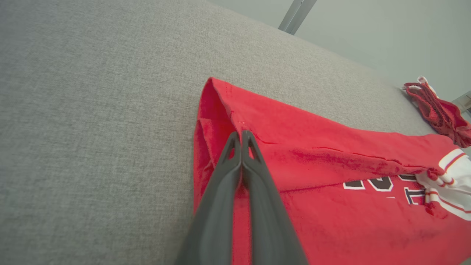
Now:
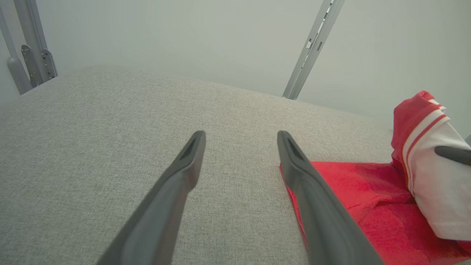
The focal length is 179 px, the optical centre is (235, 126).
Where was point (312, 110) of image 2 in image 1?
[317, 52]
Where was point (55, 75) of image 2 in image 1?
out of view
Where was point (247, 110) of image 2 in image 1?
[233, 40]
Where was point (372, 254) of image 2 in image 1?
on the gripper
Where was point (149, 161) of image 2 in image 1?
[47, 115]
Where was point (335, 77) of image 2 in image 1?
[342, 15]
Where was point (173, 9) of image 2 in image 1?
out of view
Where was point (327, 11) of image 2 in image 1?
out of view
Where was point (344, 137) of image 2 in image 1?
[352, 91]
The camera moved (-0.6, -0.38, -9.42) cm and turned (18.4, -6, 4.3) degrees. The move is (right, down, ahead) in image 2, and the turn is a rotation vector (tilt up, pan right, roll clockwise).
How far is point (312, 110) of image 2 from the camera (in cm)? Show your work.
Match in image 1: (317, 52)
Lens distortion: small
Without the rotation = (317, 52) rotated by (-18.4, 6, -4.3) degrees = (329, 105)
Shift in x = 329 − 312 = 17 px
Pixels from centre = 329 − 235 = 94 px
Depth = (focal length × move right − pixels from centre × move ahead) / shift = (179 × (-0.6) − 94 × (-9.42)) / 17 = (-107.4 − (-885.48)) / 17 = 778.08 / 17 = 45.8 cm
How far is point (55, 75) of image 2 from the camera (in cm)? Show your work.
Match in image 1: out of view, so can't triangulate
Estimated depth ≈ 69.5 cm
